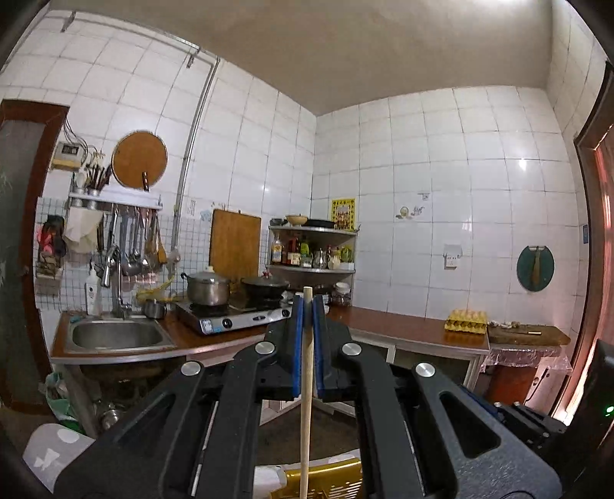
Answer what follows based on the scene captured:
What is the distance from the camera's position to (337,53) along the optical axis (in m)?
1.405

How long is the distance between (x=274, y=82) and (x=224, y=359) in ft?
7.325

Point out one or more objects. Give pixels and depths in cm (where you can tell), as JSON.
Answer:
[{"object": "wooden chopstick", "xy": [306, 403]}, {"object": "sink", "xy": [115, 334], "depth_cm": 75.8}, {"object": "yellow basket", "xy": [326, 482]}]

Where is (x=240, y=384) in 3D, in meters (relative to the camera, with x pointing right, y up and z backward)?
(-0.019, -0.040, -0.058)

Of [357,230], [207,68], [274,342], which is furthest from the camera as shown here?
[357,230]

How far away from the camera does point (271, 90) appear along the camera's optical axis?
6.214 ft

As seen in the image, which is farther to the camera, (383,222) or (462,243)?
(383,222)

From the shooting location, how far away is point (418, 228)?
1714 mm

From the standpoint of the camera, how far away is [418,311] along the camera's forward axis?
1.652 meters

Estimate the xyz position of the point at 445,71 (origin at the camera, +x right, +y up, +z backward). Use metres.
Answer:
(1.156, 1.449, -1.325)

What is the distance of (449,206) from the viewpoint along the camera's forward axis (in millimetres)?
1558

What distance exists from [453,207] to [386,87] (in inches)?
49.26

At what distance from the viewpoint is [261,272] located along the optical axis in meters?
1.916

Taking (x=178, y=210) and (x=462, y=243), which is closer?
(x=178, y=210)

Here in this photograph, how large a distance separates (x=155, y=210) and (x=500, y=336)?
7.111ft

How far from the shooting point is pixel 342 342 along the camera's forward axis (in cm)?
8.4

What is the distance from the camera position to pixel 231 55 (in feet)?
4.615

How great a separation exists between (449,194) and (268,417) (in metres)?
2.032
